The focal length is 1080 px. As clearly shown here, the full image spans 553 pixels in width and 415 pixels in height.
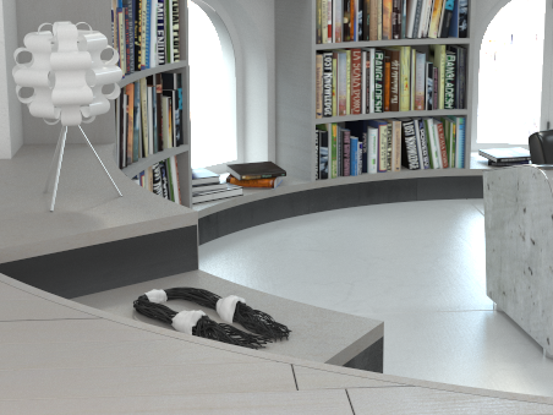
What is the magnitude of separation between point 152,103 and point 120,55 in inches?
20.0

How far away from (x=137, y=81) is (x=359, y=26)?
5.11 ft

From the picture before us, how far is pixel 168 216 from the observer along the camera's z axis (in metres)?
3.04

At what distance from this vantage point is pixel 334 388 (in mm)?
1895

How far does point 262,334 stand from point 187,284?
1.50 feet

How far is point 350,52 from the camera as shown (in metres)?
5.78

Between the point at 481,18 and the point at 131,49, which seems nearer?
the point at 131,49

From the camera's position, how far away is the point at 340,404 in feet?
6.00

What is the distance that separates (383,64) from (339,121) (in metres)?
0.47

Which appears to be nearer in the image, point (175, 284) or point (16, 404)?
point (16, 404)

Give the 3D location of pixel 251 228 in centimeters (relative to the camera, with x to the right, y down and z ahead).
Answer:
(-13, 10, 553)

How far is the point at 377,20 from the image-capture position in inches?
229

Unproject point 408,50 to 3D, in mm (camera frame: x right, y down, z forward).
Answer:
(715, -852, 5869)

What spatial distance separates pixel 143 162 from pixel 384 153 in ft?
5.77

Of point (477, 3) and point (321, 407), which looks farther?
point (477, 3)

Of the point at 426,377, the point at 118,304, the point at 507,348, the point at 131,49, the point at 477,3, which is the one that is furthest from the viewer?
the point at 477,3

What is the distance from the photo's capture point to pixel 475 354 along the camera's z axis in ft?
12.7

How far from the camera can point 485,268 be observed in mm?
4853

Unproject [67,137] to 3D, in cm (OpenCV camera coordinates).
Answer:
(-79, -26, 409)

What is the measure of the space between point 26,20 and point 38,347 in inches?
85.5

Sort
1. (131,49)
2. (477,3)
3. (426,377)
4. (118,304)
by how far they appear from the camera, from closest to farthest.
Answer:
1. (118,304)
2. (426,377)
3. (131,49)
4. (477,3)

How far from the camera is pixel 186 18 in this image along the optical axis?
193 inches

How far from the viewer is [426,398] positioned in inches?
72.9
